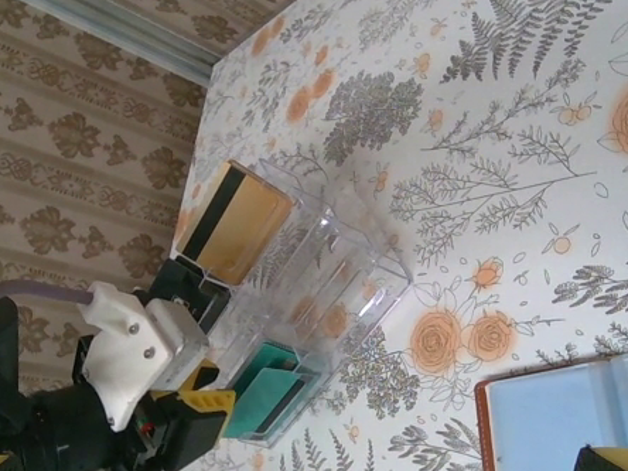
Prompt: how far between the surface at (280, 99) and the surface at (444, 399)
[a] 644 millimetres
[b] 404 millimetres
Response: [b] 404 millimetres

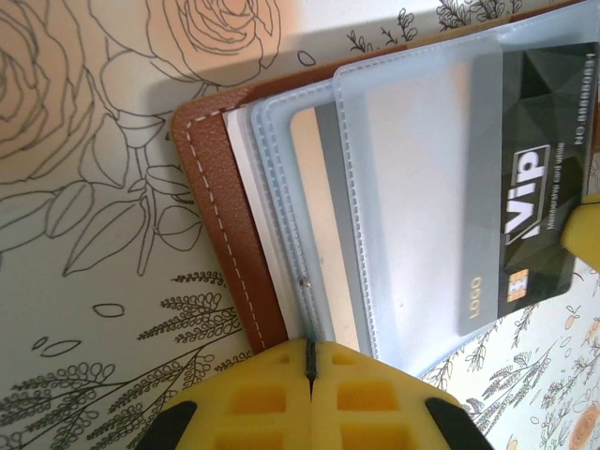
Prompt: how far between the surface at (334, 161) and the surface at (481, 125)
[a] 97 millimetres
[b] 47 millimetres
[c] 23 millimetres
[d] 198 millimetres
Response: [b] 47 millimetres

